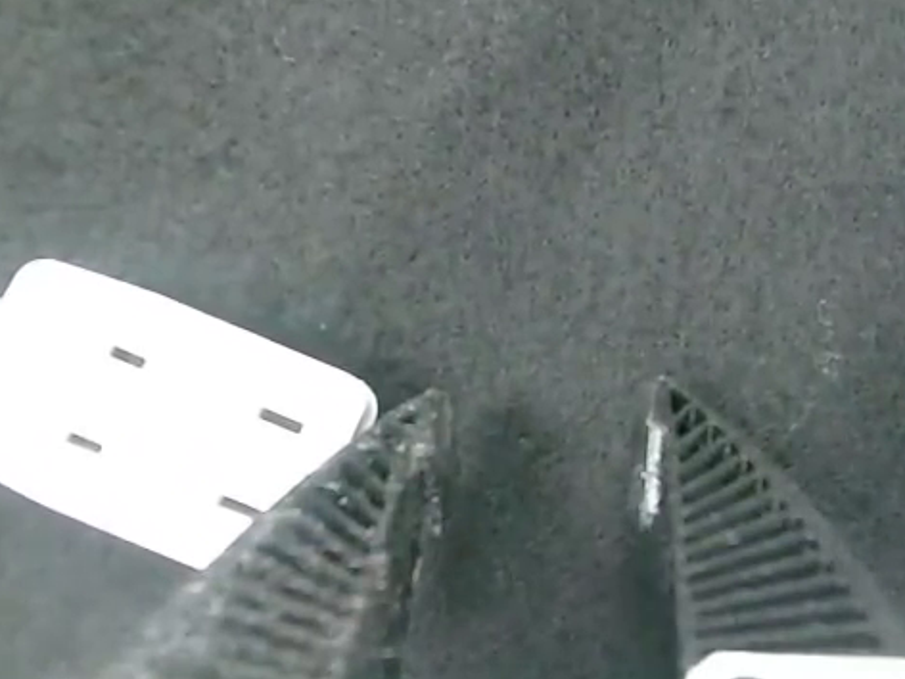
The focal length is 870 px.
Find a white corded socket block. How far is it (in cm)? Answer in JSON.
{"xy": [127, 409], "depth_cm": 11.6}
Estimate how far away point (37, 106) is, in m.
0.13
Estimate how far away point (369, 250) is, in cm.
13.8
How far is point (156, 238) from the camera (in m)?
0.13
